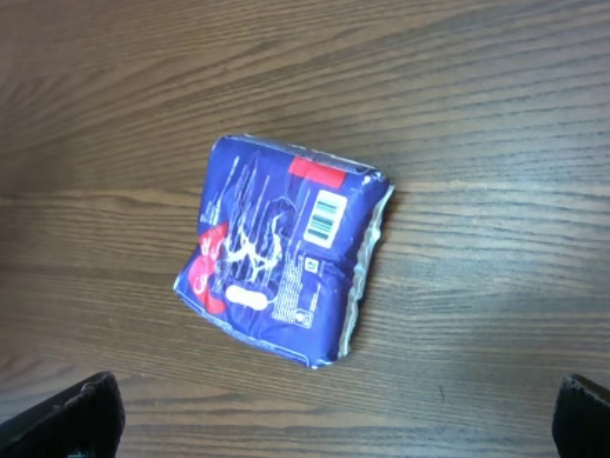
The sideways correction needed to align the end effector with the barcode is 0.5 cm to the left.
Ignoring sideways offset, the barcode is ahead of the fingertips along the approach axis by 18.6 cm.
